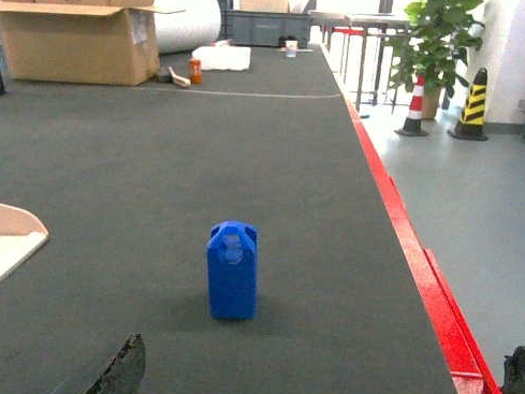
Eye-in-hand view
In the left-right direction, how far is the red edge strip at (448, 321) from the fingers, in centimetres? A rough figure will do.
right 16 centimetres

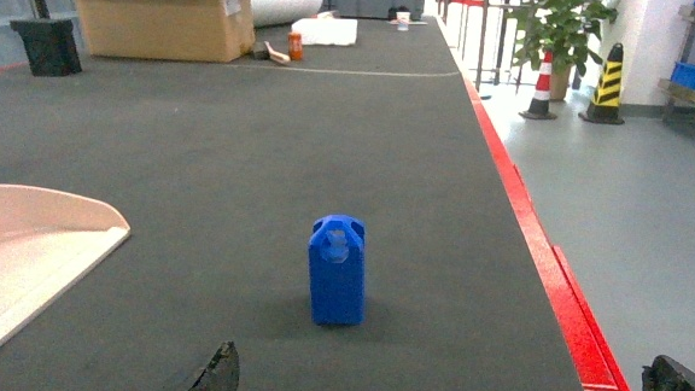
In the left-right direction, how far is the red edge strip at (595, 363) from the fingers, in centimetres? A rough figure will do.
right 16 centimetres

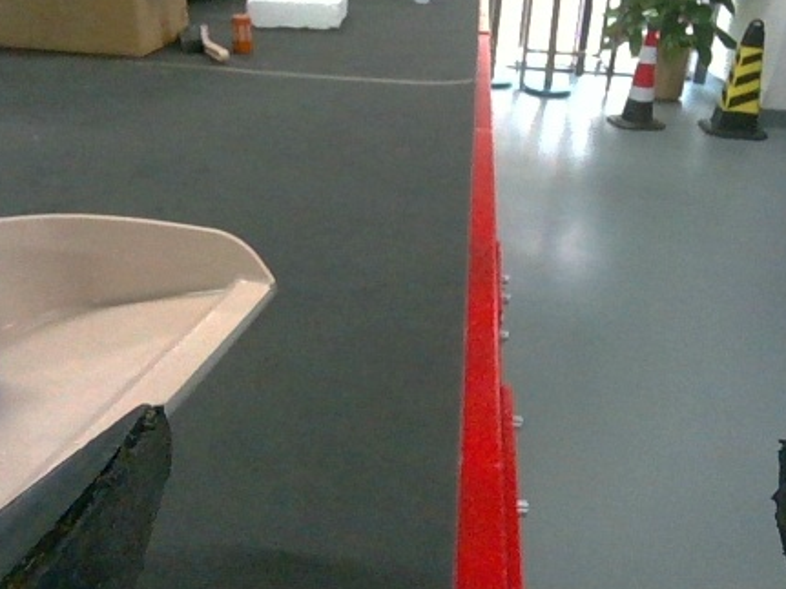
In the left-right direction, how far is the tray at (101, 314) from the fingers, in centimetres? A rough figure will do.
left 17 centimetres

